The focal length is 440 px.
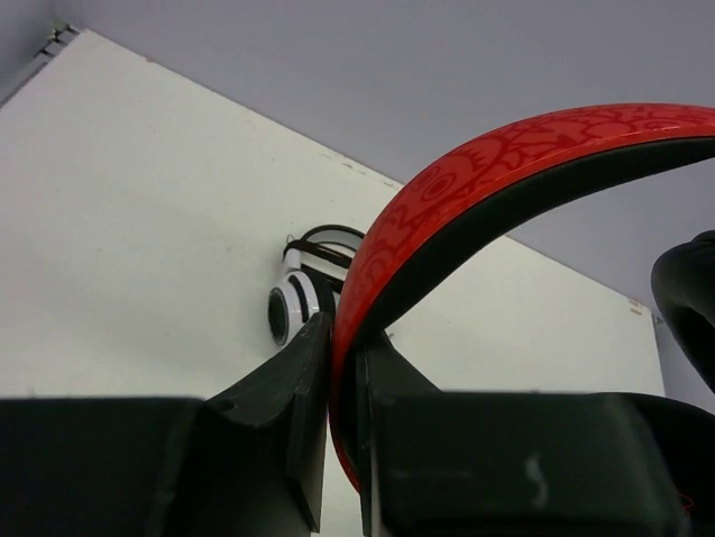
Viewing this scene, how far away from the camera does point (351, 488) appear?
0.485 metres

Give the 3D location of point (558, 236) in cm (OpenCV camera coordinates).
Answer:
(35.3, -5.6, 76.5)

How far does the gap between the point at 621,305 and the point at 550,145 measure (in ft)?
2.915

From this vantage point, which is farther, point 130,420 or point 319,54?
point 319,54

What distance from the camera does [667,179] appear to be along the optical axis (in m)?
0.626

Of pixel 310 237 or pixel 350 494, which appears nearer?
pixel 350 494

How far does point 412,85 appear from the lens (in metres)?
0.592

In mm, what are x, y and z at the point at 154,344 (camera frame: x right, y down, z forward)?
(-219, 82, 471)

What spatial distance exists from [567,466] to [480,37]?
587 millimetres

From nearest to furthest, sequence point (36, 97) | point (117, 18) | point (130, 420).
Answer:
1. point (130, 420)
2. point (36, 97)
3. point (117, 18)

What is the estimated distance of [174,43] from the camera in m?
0.611

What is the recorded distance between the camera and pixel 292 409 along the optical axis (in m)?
0.073

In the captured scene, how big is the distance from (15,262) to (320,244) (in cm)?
33.1

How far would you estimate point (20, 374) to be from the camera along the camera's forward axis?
16.17 inches

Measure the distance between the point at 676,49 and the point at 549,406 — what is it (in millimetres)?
627

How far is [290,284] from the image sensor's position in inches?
18.81

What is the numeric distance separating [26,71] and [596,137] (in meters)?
0.700

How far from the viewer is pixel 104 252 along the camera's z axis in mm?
491

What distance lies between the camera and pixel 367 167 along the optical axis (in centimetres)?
72.2

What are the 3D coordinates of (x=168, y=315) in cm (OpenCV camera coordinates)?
(-21.1, 5.2, 49.0)

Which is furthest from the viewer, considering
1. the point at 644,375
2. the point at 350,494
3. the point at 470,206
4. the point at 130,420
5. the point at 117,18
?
the point at 644,375

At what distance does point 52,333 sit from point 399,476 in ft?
1.679

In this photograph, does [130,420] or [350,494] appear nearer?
[130,420]
